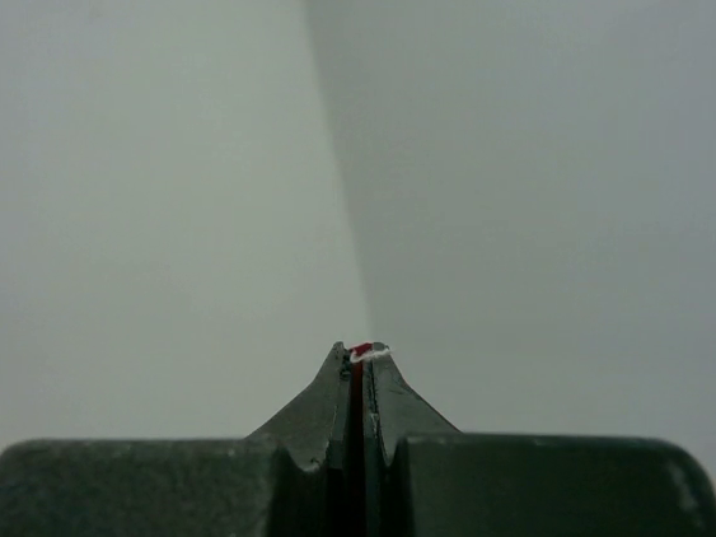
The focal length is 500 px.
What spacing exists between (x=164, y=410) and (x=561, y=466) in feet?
1.536

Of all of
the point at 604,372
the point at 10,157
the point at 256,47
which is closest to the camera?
the point at 10,157

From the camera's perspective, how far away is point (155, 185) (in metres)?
0.467

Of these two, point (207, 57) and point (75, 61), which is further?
point (207, 57)

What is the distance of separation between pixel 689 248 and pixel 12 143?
0.570 metres

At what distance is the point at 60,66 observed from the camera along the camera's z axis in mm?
427

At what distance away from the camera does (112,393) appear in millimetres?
422

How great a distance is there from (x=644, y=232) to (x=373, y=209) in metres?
0.279

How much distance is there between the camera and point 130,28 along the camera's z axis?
0.470 metres

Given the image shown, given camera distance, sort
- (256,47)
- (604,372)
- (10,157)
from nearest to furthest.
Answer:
(10,157) < (604,372) < (256,47)

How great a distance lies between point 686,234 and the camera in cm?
42.6

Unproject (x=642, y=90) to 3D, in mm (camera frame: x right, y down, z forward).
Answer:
(248, -154, 433)

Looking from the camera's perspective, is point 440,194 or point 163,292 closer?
point 163,292

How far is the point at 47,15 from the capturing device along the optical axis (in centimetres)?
42.7

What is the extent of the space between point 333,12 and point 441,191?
0.836ft

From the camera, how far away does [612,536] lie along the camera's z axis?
30 millimetres

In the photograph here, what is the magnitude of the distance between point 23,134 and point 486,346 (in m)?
0.467

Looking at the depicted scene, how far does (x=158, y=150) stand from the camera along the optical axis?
0.473 meters

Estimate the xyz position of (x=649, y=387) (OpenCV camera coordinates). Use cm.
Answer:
(26.5, 10.8, 44.9)

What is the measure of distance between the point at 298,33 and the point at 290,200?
20.8 cm

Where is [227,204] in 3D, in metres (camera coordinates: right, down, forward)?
(-0.133, -0.065, 0.509)

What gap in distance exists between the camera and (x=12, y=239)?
15.42 inches
